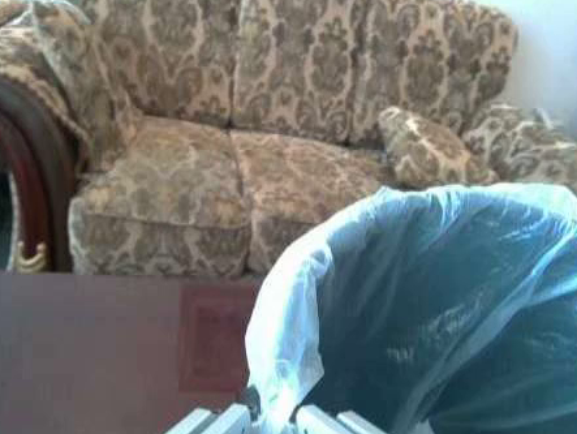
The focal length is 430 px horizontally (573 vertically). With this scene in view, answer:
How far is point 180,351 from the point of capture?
0.76 meters

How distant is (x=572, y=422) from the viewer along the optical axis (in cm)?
26.2

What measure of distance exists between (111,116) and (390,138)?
3.664 ft

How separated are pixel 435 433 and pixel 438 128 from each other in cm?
171.0

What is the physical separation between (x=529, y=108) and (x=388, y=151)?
1.26 m

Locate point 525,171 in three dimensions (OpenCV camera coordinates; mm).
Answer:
(947, -133, 1816)

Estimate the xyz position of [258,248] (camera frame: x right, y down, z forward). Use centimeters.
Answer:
(-9.8, 7.5, 133.7)

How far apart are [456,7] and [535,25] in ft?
2.29

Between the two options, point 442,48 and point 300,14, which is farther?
point 442,48

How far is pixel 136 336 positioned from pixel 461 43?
1.82 m

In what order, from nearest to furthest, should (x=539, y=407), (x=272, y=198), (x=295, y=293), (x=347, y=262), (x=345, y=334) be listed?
1. (x=295, y=293)
2. (x=347, y=262)
3. (x=345, y=334)
4. (x=539, y=407)
5. (x=272, y=198)

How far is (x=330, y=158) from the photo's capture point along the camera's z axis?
5.715ft

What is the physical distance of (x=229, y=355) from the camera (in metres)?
0.78

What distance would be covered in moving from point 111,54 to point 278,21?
677 millimetres

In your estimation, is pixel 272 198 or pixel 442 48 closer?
pixel 272 198

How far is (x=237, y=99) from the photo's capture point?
1.80m

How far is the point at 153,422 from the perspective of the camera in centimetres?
62.7

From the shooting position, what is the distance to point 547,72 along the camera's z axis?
8.418ft

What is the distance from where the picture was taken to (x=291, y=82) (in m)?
1.85

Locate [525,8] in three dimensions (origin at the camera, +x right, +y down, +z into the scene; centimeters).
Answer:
(122.8, -81.1, 240.5)

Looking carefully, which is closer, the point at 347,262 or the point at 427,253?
the point at 347,262

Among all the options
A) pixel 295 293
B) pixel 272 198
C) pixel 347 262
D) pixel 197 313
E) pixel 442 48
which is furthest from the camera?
pixel 442 48

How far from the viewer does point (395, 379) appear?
10.90 inches
